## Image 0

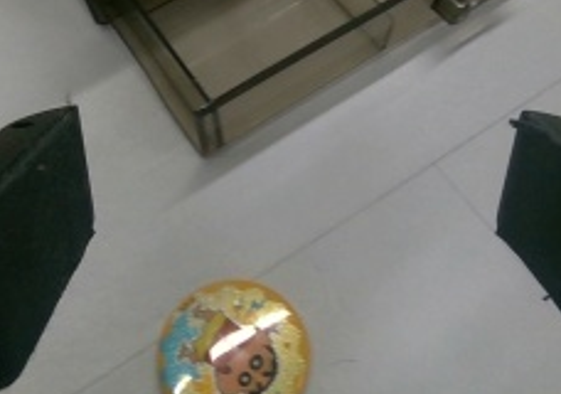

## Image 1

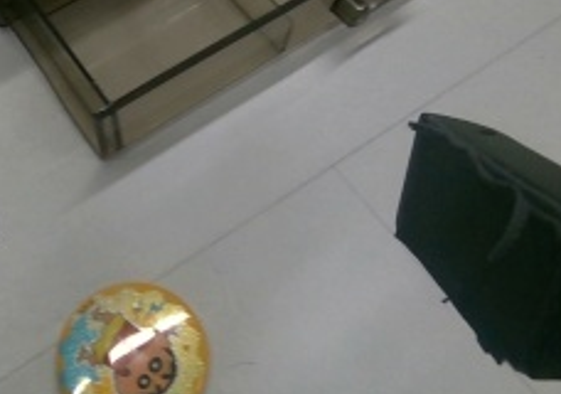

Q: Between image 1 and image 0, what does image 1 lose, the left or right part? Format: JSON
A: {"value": "left"}
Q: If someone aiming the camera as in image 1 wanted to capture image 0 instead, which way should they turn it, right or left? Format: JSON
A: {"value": "left"}
